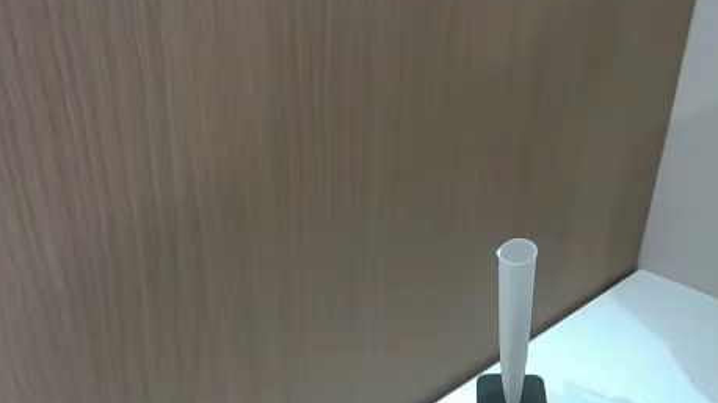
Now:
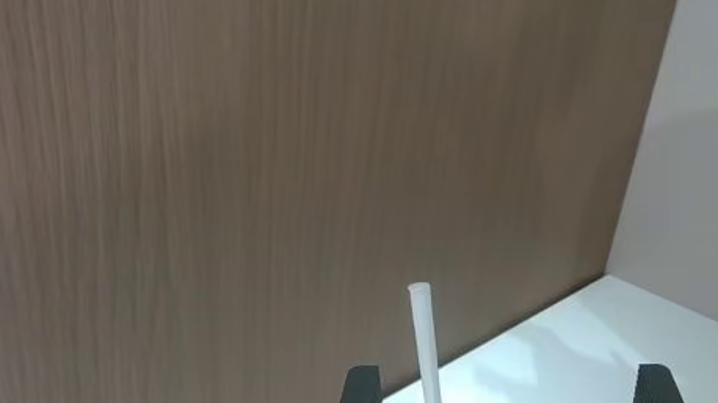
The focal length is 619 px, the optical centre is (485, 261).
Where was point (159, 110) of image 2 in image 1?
[189, 157]
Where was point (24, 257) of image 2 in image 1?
[74, 308]
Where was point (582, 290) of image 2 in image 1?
[615, 287]
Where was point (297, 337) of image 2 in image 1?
[334, 358]
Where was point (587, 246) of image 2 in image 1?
[617, 243]
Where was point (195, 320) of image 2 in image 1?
[236, 351]
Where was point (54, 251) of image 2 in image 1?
[100, 299]
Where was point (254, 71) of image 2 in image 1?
[278, 109]
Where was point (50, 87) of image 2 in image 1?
[88, 147]
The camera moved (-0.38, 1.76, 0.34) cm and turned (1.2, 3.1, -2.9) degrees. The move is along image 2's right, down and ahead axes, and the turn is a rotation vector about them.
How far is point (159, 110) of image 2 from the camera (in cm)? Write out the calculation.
In image 1: (189, 157)
Lens distortion: small
With the camera's turn undone = (189, 157) rotated by (-1.2, -3.1, 2.9) degrees = (153, 152)
Parallax in y = 152 - 110 = 42 px
Pixels from centre = 152 - 261 = -109 px
Depth = (focal length * move down - pixels from centre * move ahead) / parallax = (619 * 1.76 - (-109) * 0.34) / 42 = (1089.44 - (-37.06)) / 42 = 1126.5 / 42 = 26.8 cm
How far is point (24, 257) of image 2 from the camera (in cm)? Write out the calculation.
In image 1: (74, 308)
Lens distortion: too large to triangulate
Depth by eye: about 24.6 cm
